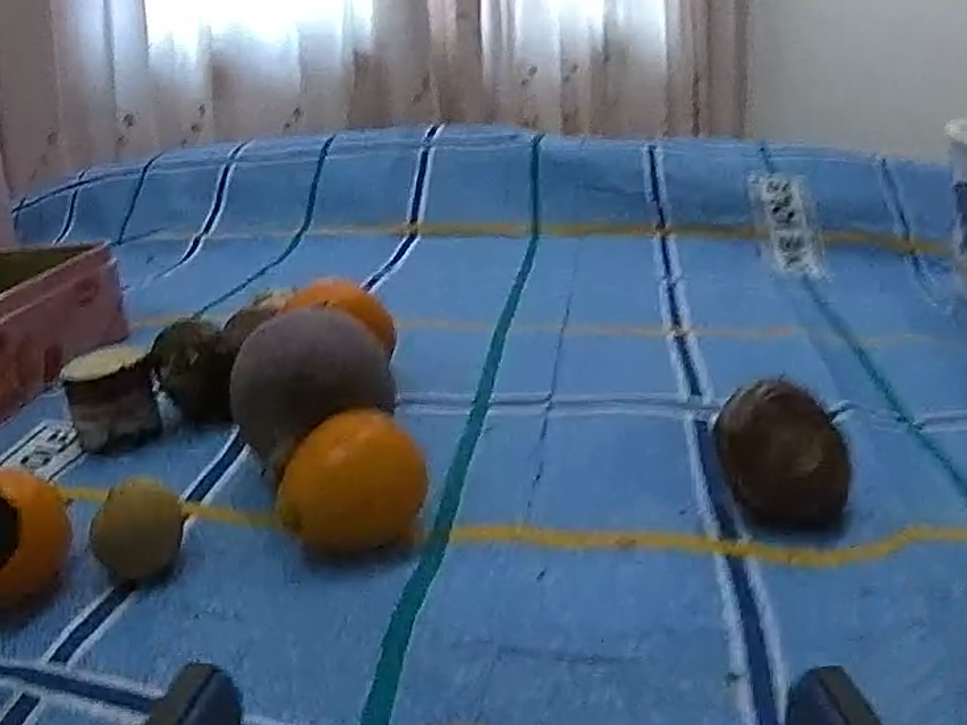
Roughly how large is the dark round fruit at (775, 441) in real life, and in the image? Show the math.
Actual size ≈ 4.3 cm
Edges: (747, 385), (818, 527)
Size in the image = √((818 - 747)² + (527 - 385)²) = 159 px
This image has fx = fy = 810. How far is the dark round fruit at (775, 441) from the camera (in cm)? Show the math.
Distance from the camera = focal length × actual size / size in the image = 810 × 4.3 / 159 = 21.9 cm
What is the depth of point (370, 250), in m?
0.475
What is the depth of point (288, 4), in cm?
127.5
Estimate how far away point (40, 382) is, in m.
0.310
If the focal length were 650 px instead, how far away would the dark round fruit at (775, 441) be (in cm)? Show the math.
Distance from the camera = focal length × actual size / size in the image = 650 × 4.3 / 159 = 17.6 cm
